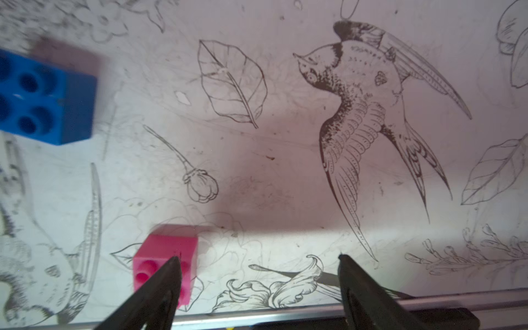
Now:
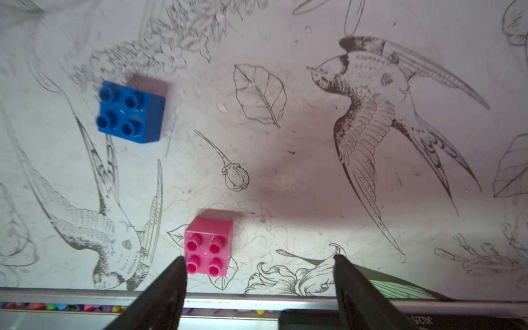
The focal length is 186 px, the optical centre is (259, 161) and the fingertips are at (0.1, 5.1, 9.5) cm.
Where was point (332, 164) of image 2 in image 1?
[315, 172]
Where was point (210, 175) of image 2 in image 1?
[168, 184]
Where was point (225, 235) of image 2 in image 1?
[188, 253]
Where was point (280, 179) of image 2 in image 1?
[256, 188]
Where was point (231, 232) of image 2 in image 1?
[196, 249]
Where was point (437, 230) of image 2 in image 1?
[410, 237]
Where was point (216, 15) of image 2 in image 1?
out of view
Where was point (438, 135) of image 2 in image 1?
[422, 144]
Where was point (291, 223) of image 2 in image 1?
[267, 236]
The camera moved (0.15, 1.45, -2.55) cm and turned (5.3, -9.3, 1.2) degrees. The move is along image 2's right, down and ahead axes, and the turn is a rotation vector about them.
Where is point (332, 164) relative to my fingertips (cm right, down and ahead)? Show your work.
Same point in image 1: (315, 172)
Lens distortion: small
Corrected for the turn = (315, 172) rotated by (-5.3, 9.3, -1.2) degrees = (351, 189)
Shift in y = 189 − 164 = 25 px
Pixels from centre = 189 − 161 = 28 px
Depth = (focal length × move down − pixels from centre × move ahead) / shift = (186 × 1.45 − 28 × (-2.55)) / 25 = (269.7 − (-71.4)) / 25 = 341.1 / 25 = 13.6 cm
Right of the camera = (x − centre x) × depth / focal length = (332 − 259) × 13.6 / 186 = 5.3 cm
Down from the camera = (y − centre y) × depth / focal length = (164 − 161) × 13.6 / 186 = 0.2 cm
From the fingertips = (right, down, depth) − fingertips = (5.3, 0.2, 13.6) − (0.1, 5.1, 9.5) = (5.2, -4.9, 4.1) cm
Between the fingers? no
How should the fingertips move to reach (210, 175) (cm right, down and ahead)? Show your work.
Same point in image 1: (168, 184)
Lens distortion: small
Corrected for the turn = (168, 184) rotated by (-5.3, 9.3, -1.2) degrees = (203, 201)
Shift in y = 201 − 175 = 26 px
Pixels from centre = 201 − 161 = 40 px
Depth = (focal length × move down − pixels from centre × move ahead) / shift = (186 × 1.45 − 40 × (-2.55)) / 26 = (269.7 − (-102)) / 26 = 371.7 / 26 = 14.3 cm
Right of the camera = (x − centre x) × depth / focal length = (210 − 259) × 14.3 / 186 = -3.8 cm
Down from the camera = (y − centre y) × depth / focal length = (175 − 161) × 14.3 / 186 = 1.1 cm
From the fingertips = (right, down, depth) − fingertips = (-3.8, 1.1, 14.3) − (0.1, 5.1, 9.5) = (-3.9, -4.0, 4.8) cm
Between the fingers? no
